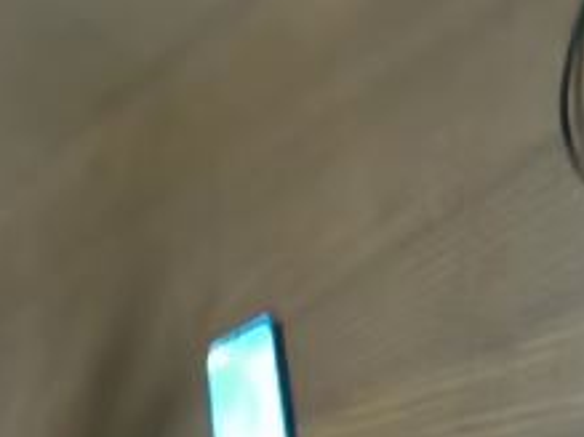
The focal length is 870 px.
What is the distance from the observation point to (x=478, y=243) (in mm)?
509

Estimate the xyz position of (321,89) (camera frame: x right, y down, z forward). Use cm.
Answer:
(2.4, -9.6, 65.4)

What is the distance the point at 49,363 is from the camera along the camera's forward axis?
2.782 ft

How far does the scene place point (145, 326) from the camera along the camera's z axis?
29.30 inches

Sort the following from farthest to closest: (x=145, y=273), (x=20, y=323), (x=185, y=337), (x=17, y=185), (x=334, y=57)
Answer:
(x=17, y=185)
(x=20, y=323)
(x=145, y=273)
(x=185, y=337)
(x=334, y=57)

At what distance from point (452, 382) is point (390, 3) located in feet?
0.92

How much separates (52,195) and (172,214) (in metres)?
0.23

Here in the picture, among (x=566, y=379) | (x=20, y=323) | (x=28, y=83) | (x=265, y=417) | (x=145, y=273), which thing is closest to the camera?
(x=566, y=379)

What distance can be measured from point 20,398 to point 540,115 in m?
0.60

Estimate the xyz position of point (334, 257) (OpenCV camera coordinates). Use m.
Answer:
(0.031, 0.027, 0.596)

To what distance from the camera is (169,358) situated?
0.71 m

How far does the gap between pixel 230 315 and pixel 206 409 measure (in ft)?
0.24

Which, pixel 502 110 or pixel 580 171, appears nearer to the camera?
pixel 580 171

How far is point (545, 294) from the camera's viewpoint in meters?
0.47

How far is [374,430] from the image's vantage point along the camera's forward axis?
0.53 meters

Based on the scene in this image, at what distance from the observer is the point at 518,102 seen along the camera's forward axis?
51.4 cm

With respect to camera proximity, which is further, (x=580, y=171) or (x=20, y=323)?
(x=20, y=323)

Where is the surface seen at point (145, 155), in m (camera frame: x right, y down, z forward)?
(-0.131, -0.056, 0.814)

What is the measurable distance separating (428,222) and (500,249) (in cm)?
6.0

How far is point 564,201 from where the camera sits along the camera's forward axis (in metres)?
0.47

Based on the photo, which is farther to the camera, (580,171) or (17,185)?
(17,185)

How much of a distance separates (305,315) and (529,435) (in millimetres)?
198

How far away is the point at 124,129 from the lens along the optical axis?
0.86 m
